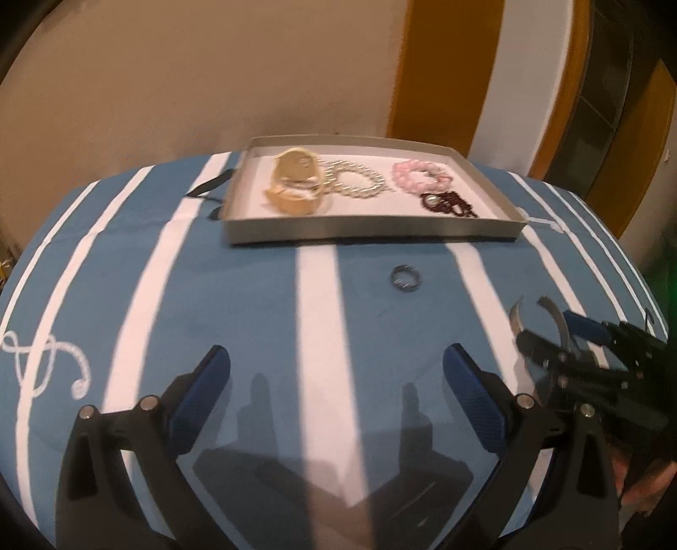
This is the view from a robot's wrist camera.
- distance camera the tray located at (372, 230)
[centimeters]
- I'd say 20.5 centimeters.
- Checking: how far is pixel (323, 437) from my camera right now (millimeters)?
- Estimated at 114 millimeters.
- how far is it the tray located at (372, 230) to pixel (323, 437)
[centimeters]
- About 15.3 centimeters.
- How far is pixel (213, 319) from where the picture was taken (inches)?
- It's 6.0 inches away.
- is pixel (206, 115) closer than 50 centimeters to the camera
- yes
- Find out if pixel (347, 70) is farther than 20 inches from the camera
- no
